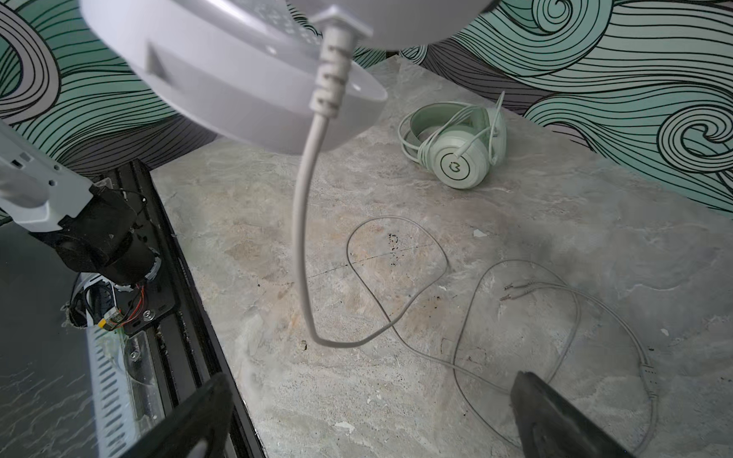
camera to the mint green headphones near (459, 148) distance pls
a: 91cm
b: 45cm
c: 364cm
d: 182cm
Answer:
b
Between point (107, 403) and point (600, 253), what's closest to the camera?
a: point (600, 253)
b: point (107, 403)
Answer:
b
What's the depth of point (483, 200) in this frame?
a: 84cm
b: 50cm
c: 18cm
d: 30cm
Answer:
b
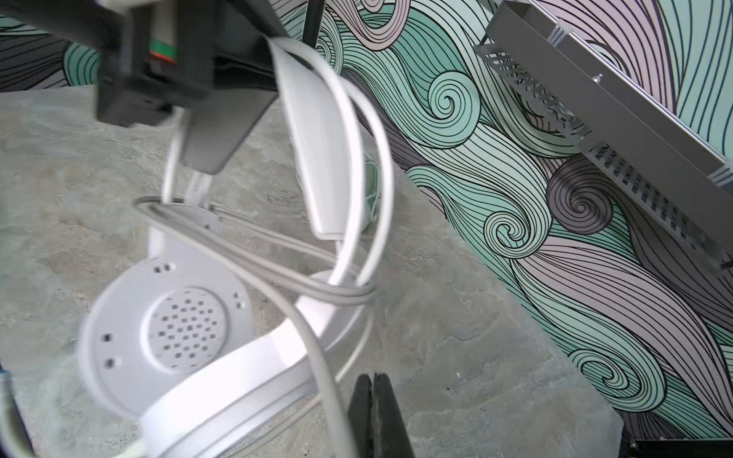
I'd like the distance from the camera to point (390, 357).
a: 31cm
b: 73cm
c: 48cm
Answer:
c
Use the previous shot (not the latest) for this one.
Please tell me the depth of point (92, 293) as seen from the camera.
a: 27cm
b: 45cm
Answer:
b
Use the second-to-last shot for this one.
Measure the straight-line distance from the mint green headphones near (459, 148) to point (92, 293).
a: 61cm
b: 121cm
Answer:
a
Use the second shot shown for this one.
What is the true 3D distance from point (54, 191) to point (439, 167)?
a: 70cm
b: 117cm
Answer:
a
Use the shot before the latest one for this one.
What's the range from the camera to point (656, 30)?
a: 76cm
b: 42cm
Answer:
b
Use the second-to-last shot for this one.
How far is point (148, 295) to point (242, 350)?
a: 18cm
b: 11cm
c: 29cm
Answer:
a
